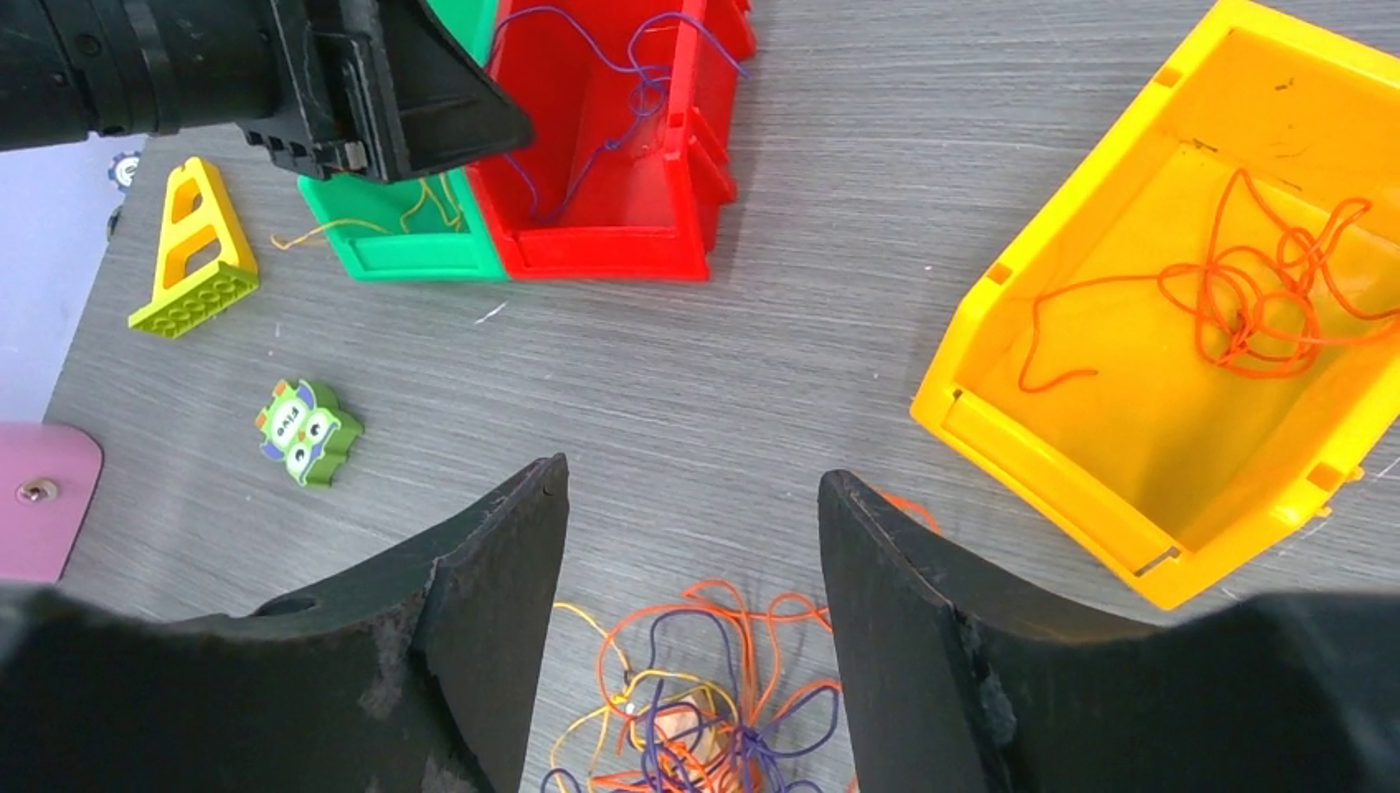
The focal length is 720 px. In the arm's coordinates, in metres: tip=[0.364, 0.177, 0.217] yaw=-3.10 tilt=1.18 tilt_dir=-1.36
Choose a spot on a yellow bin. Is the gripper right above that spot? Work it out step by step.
Yellow bin: pixel (1179, 458)
Spot straight below the gripper: (860, 542)
Gap right in the image ~ 0.131 m
Gap up in the image ~ 0.031 m
Image right, in the arm's axes = (cos(yaw), sin(yaw)) = (cos(-3.10), sin(-3.10)) = (-0.999, -0.042)
Image up, in the arm's axes = (-sin(yaw), cos(yaw)) = (0.042, -0.999)
Move = gap right * image right + gap up * image up = 0.131 * (-0.999, -0.042) + 0.031 * (0.042, -0.999) = (-0.130, -0.036) m
Target = tip + move = (0.364, 0.177) + (-0.130, -0.036) = (0.234, 0.141) m
Distance to move = sqrt((-0.130)**2 + (-0.036)**2) = 0.135 m
Lined up (within 0.02 m)? 0.135 >= 0.02, so no
